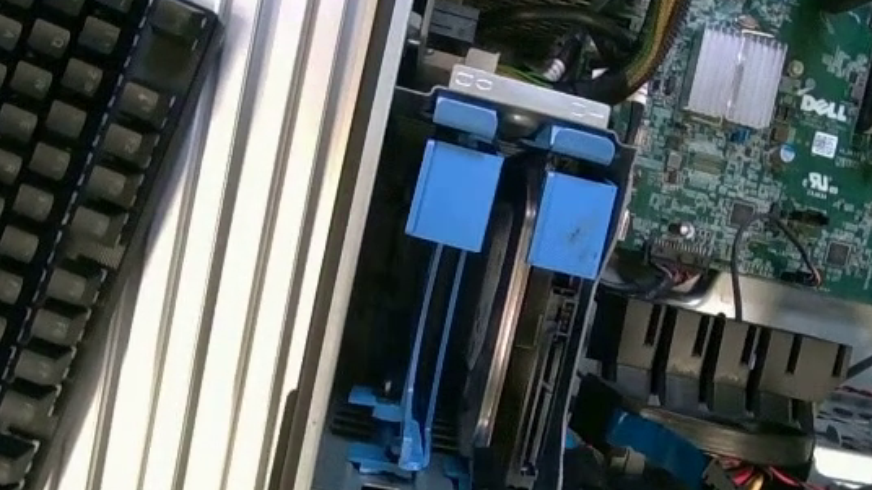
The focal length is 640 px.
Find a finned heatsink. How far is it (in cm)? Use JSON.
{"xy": [737, 78], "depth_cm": 31.2}
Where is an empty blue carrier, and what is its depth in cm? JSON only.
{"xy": [456, 192], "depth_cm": 17.1}
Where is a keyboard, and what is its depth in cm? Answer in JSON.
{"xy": [67, 201], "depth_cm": 28.2}
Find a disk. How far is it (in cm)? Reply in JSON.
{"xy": [540, 331], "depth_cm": 18.5}
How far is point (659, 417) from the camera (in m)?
0.212
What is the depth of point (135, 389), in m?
0.323
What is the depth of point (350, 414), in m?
0.217
